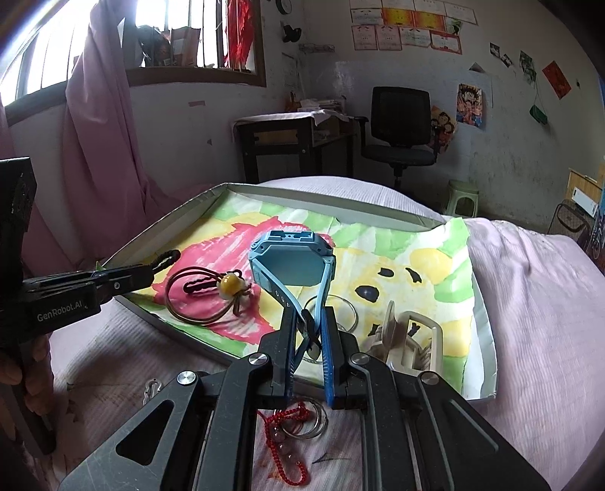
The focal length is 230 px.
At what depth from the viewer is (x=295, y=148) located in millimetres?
942

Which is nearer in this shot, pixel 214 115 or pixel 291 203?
pixel 291 203

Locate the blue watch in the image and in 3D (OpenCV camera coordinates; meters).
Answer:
(293, 261), at (-0.006, 0.004, 0.136)

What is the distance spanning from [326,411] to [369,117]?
2.024 m

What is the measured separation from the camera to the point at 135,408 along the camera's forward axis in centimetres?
9.5

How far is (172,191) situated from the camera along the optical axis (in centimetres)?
74.0

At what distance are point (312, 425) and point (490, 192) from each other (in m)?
2.321

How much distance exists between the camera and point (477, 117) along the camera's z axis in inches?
50.80

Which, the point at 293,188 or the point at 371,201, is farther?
the point at 293,188

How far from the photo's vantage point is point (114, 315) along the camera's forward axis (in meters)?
0.163

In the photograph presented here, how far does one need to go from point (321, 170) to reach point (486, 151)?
5.114 feet

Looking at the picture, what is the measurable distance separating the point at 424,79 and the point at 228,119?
1616 mm

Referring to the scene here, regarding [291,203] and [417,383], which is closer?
[417,383]

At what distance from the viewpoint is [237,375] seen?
2.50 inches

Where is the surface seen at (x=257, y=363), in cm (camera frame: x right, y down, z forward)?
(-1.5, 3.6, 7.0)

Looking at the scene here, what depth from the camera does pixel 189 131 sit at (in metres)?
0.739

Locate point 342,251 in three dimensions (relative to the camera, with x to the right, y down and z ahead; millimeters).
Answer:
(44, -3, 261)

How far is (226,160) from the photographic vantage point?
976 mm
